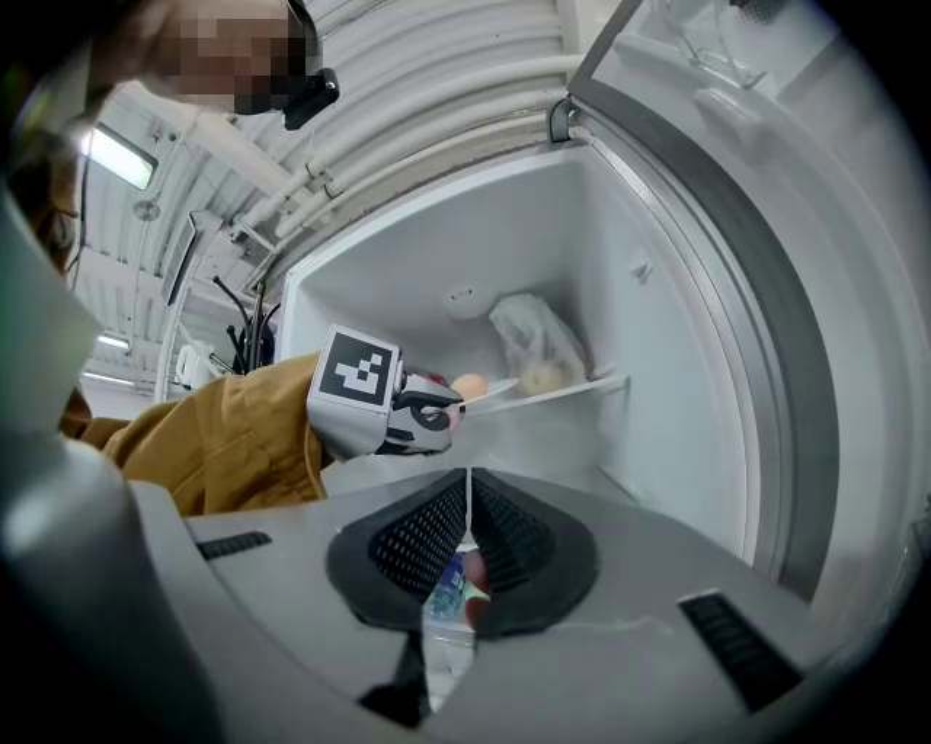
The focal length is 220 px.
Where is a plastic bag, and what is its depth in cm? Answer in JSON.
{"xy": [544, 352], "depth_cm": 38.4}
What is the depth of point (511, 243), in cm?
28.3
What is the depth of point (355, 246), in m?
0.245
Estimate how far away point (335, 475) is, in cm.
26.4
